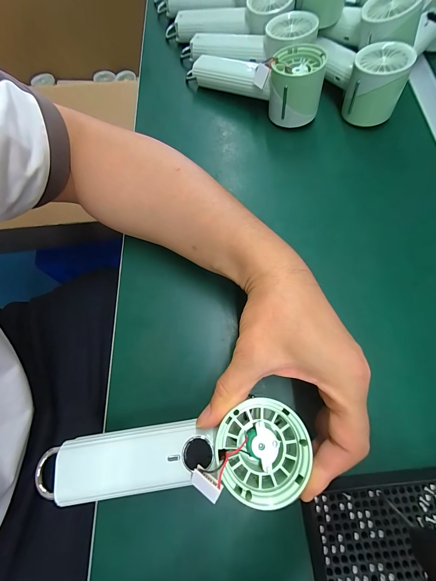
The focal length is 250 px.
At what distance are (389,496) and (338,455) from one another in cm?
8.8

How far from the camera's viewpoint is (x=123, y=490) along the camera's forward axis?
17.4cm

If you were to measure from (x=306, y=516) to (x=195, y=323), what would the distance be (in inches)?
6.91

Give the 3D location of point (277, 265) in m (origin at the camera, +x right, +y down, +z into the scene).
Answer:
(0.043, -0.018, 0.181)

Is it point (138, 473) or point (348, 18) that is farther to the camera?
point (348, 18)

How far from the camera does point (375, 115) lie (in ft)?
1.052

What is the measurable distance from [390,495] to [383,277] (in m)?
0.194

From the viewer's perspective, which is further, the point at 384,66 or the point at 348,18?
the point at 348,18

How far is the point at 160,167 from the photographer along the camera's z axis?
218mm

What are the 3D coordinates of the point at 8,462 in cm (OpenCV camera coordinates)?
(-22.2, 18.3, 26.9)

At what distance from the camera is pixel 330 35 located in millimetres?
356

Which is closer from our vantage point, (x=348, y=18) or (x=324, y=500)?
(x=324, y=500)

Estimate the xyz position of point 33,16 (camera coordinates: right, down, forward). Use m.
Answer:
(-0.566, -0.840, 0.778)

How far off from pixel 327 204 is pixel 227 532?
1.099 feet

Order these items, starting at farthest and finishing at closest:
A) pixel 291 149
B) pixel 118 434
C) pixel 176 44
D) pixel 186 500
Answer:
pixel 176 44 > pixel 291 149 > pixel 186 500 > pixel 118 434

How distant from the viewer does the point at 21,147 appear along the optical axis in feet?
0.673

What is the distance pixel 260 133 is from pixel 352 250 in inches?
7.74

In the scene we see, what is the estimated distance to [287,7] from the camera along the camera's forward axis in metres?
0.312

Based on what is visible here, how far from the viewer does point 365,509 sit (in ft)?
0.622

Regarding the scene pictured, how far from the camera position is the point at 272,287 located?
0.583 ft

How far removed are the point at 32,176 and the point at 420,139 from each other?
1.391 feet

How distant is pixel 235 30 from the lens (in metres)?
0.345

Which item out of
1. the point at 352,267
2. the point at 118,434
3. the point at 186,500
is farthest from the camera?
the point at 352,267
